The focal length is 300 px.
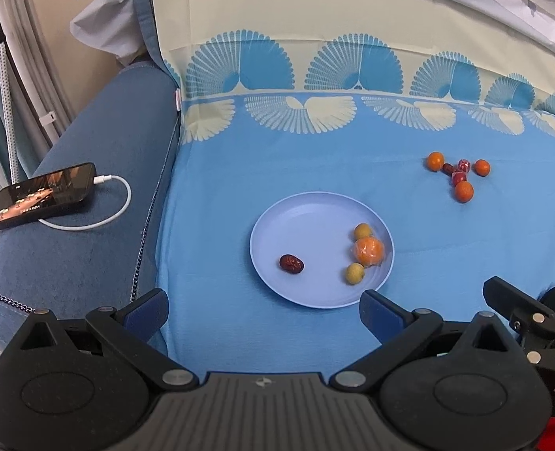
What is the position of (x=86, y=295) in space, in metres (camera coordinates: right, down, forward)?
(-0.193, 0.072, 0.247)

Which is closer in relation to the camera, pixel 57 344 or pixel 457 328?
pixel 57 344

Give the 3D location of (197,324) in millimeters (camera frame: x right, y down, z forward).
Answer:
(-100, 125, 348)

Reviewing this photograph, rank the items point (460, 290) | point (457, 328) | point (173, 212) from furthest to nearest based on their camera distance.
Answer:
point (173, 212) > point (460, 290) > point (457, 328)

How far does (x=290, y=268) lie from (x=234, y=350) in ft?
0.42

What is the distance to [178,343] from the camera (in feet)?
1.07

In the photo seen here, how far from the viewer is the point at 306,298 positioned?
367mm

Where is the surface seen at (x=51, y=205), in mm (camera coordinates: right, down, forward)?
(-254, -22, 259)

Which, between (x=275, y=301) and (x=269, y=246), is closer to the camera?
(x=275, y=301)

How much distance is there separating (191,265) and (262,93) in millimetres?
488

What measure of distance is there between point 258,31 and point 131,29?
12.81 inches

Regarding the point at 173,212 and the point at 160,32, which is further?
the point at 160,32

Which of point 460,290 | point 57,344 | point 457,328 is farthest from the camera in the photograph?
point 460,290

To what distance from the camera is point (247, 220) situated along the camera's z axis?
46.5 centimetres

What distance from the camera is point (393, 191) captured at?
1.636 feet

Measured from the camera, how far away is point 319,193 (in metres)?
0.46

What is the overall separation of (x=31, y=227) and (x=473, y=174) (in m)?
0.76

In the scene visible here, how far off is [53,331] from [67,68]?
1.09 m

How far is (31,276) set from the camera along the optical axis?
0.21 m

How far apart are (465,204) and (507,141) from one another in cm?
36.4

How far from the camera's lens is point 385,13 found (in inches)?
22.35

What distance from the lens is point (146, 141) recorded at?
17.76 inches

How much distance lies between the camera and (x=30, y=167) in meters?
0.63
